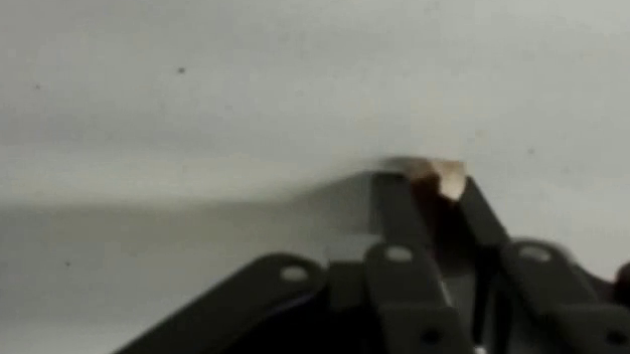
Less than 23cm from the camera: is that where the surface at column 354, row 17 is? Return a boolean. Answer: True
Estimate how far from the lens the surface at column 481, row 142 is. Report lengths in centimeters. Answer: 16.3cm.
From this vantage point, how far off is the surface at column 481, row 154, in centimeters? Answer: 16.5cm.
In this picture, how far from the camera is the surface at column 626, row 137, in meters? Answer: 0.162m.
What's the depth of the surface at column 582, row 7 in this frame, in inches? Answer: 5.7in.
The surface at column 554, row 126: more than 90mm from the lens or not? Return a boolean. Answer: True
